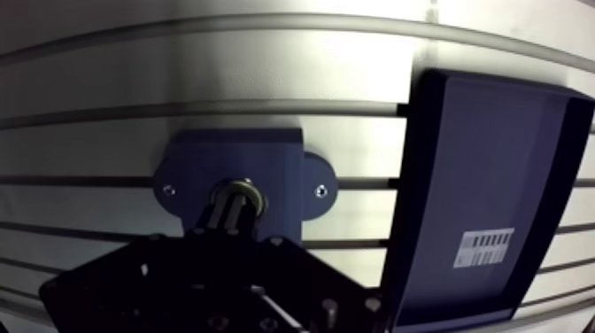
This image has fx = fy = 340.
estimated depth of the white label @ column 483, row 245: 9.3 in
farthest of the surface at column 145, row 19 and the surface at column 103, row 120: the surface at column 103, row 120
range the white label @ column 483, row 245 to the tray @ column 496, row 151: 3.2 in
the surface at column 241, row 47 distance to camera: 7.0 in
farther item, the surface at column 445, row 283 vs the tray @ column 496, row 151: the surface at column 445, row 283
camera range to the surface at column 65, row 82: 7.2 in
viewer distance to the surface at column 444, row 189: 8.3 in
dist the surface at column 145, row 19 to the surface at column 241, row 47: 2.4 in
